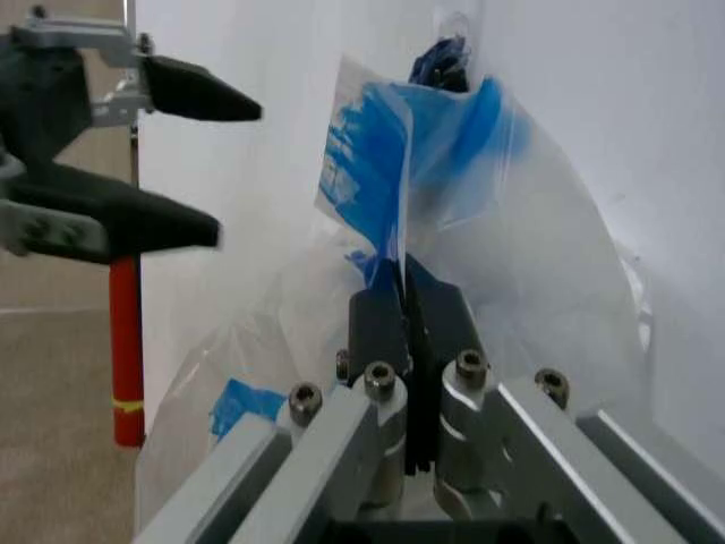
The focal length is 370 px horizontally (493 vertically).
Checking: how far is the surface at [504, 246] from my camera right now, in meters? 0.250
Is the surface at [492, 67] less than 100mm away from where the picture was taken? No
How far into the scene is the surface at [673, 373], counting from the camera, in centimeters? 21.5
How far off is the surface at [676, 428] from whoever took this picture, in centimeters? 21.5
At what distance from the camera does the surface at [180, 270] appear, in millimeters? 703
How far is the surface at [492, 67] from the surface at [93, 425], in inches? 47.4
